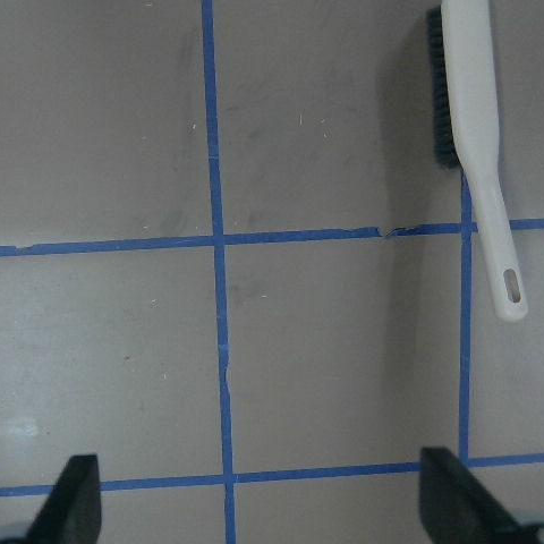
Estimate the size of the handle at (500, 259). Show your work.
Physical span ≈ 12.5 cm
Endpoints: (481, 172), (514, 320)
Apparent span = √((514 - 481)² + (320 - 172)²) = 152 px
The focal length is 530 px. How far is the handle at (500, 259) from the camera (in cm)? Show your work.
Depth = focal length × physical span / apparent span = 530 × 12.5 / 152 = 43.6 cm
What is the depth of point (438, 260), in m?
0.51
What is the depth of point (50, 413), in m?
0.51
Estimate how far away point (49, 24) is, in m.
0.47
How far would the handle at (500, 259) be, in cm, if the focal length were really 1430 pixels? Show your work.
Depth = focal length × physical span / apparent span = 1430 × 12.5 / 152 = 117.6 cm
